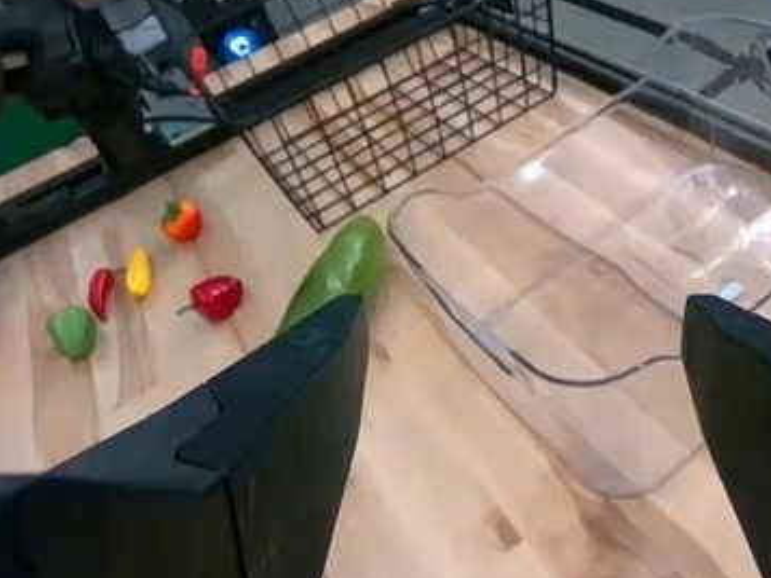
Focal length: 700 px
What lateral correction lines the TCP up with the green cucumber at (346, 270)?
Answer: Left 3.7 inches.
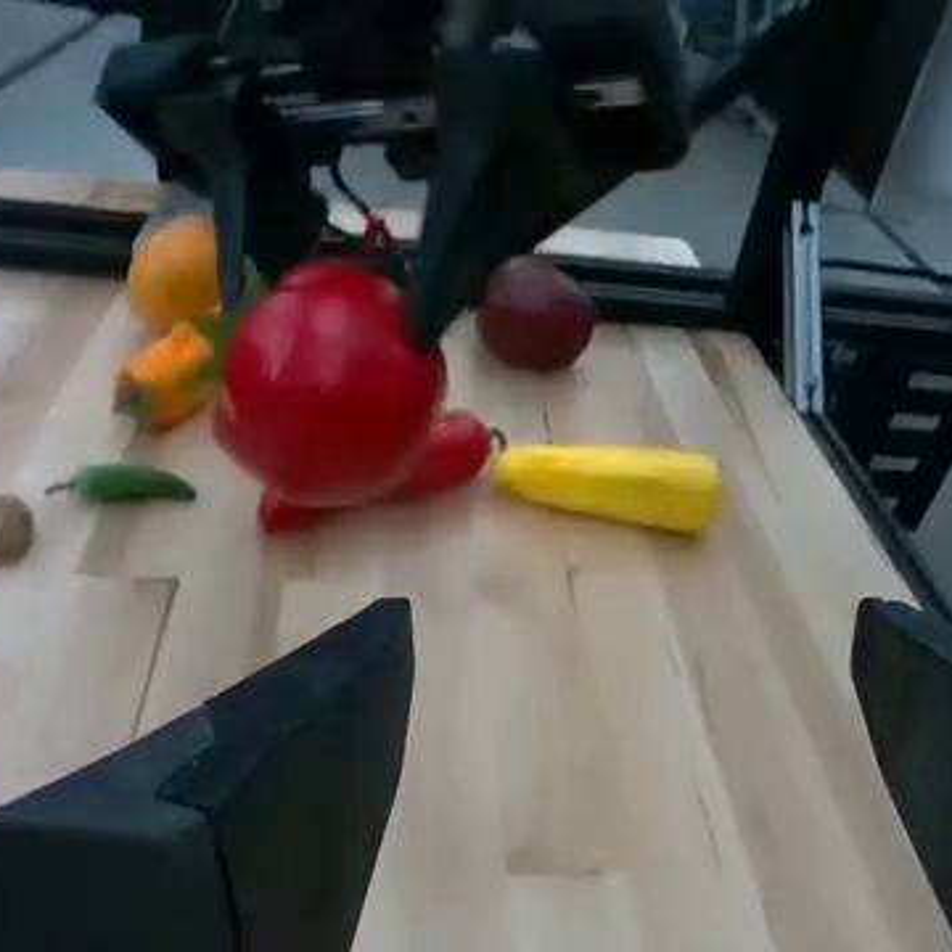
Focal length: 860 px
What lateral correction lines the TCP up with the fruit at (538, 316)?
Answer: Left 1.0 inches.
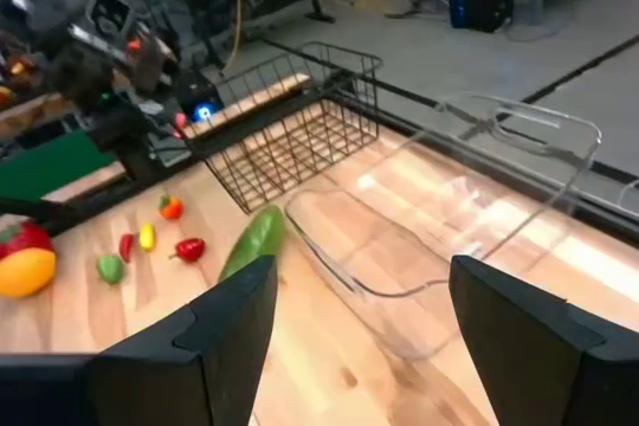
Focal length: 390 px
What lateral correction lines the TCP up with the green cucumber at (260, 240)?
Answer: Left 3.8 inches.
